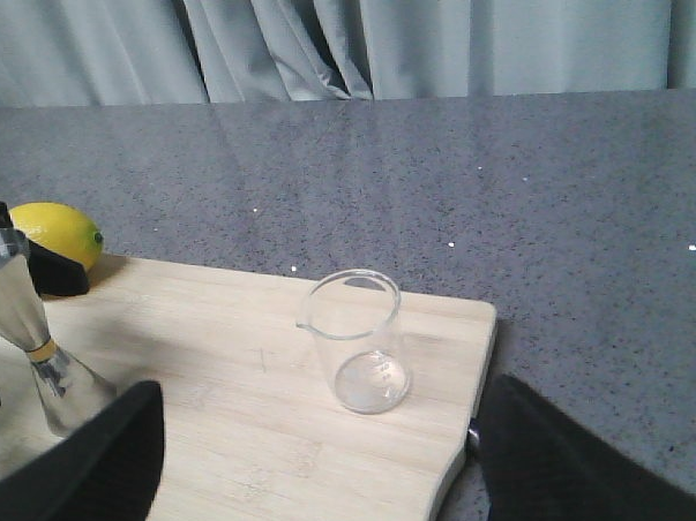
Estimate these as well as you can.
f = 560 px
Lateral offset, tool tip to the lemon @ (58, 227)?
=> Left: 19.1cm.
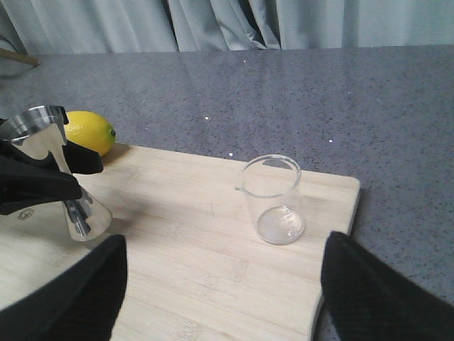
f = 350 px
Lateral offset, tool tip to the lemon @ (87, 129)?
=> Left: 16.2cm.
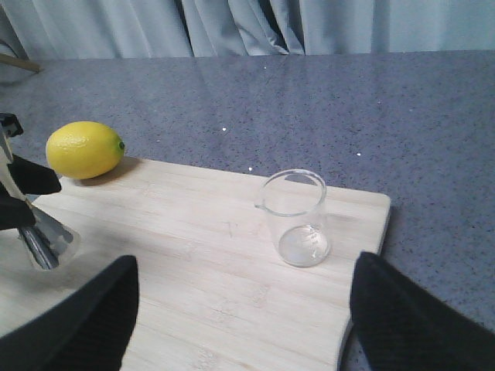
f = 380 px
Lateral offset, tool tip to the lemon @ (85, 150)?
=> Left: 17.2cm.
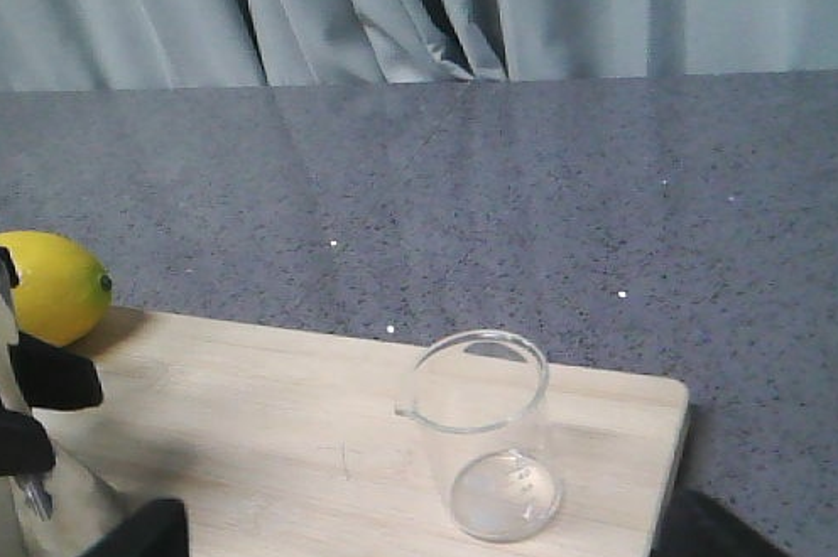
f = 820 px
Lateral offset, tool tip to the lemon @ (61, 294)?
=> Left: 17.8cm.
